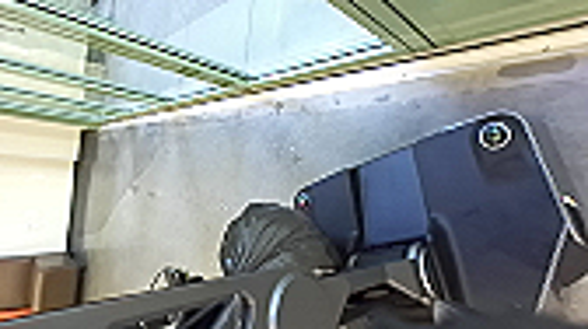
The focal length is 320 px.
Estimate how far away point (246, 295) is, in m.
0.33
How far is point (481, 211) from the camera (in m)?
0.63
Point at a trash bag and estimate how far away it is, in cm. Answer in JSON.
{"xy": [274, 239], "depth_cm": 71.8}
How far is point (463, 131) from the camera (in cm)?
67.1
